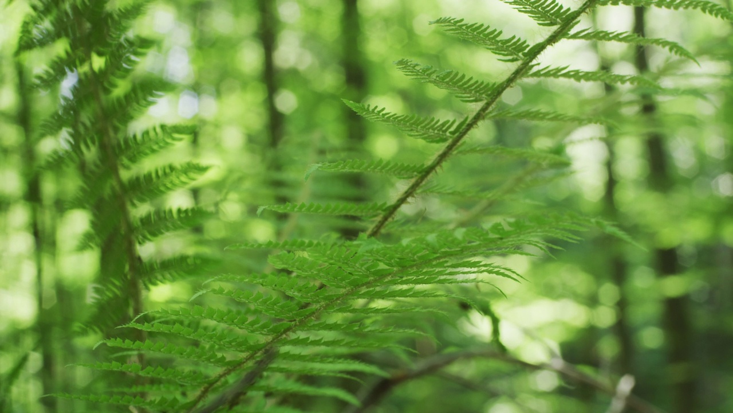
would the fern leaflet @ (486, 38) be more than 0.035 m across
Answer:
No
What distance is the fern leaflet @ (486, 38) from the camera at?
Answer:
20.2 in
